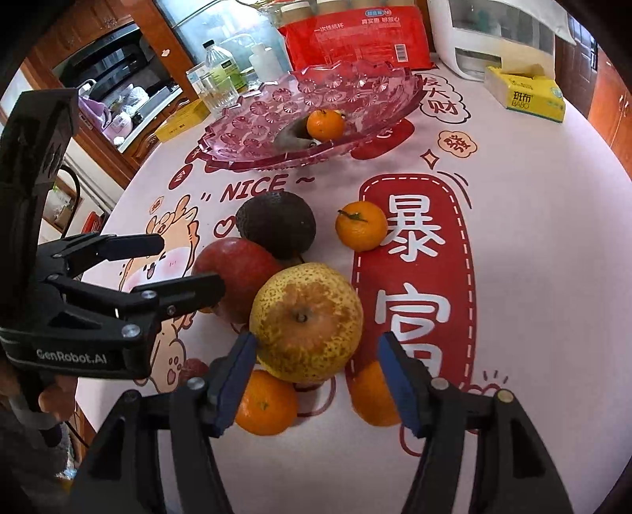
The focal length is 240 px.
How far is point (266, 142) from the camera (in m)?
0.293
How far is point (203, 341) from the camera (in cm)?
19.7
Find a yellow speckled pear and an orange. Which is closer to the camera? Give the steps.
Yellow speckled pear: pixel (306, 314), depth: about 11.8 cm
Orange: pixel (360, 222), depth: about 16.5 cm
Depths: 11.8 < 16.5
Closer: yellow speckled pear
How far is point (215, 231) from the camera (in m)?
0.255
